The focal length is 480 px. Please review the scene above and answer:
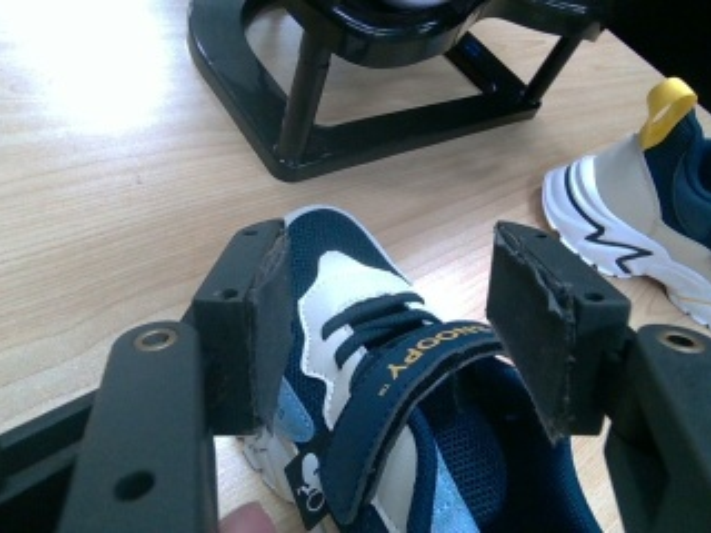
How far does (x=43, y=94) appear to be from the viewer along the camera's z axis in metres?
0.272

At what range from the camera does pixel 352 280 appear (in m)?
0.198

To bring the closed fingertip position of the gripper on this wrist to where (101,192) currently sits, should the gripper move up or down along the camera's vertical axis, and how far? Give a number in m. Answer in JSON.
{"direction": "up", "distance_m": 0.045}

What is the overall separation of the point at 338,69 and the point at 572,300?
0.338 metres

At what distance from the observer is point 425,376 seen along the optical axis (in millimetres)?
136

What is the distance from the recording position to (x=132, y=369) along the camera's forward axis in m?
0.067

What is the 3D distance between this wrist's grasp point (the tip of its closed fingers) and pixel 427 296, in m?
0.164

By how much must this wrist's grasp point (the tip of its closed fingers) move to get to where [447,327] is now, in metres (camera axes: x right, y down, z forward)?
(0.019, 0.013, 0.043)

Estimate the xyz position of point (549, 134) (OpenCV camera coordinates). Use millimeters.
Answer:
(169, -115, 417)

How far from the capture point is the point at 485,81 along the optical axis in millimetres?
418

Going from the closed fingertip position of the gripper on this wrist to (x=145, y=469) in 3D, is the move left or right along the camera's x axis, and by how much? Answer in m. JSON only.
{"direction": "left", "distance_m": 0.034}

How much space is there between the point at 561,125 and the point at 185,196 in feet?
1.108

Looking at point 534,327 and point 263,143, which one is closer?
point 534,327

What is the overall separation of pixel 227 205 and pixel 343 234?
0.084 metres

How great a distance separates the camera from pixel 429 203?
318 mm

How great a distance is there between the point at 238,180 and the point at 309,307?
4.84 inches

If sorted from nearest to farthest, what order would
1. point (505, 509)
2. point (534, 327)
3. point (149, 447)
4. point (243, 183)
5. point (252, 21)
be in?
point (149, 447) → point (534, 327) → point (505, 509) → point (243, 183) → point (252, 21)

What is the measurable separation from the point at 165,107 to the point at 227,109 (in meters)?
0.037

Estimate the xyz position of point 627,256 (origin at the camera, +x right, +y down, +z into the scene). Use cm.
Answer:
(18.4, -0.7, 32.3)

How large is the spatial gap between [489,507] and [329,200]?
0.190 meters

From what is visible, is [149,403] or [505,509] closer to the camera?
[149,403]

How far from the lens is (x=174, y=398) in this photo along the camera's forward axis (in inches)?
2.43

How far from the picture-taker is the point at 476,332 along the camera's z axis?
0.149m

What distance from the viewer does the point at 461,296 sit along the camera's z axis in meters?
0.281

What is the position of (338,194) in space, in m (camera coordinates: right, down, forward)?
(-0.010, -0.045, 0.298)

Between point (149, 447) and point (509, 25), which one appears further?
point (509, 25)

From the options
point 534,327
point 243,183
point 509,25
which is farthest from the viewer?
point 509,25
